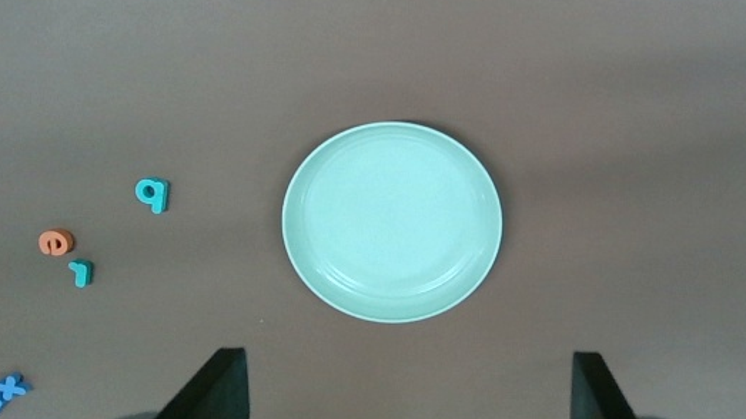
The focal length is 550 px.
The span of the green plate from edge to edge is 8in.
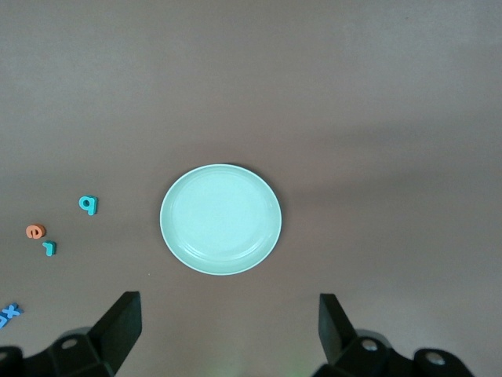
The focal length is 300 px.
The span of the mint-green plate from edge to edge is 8in.
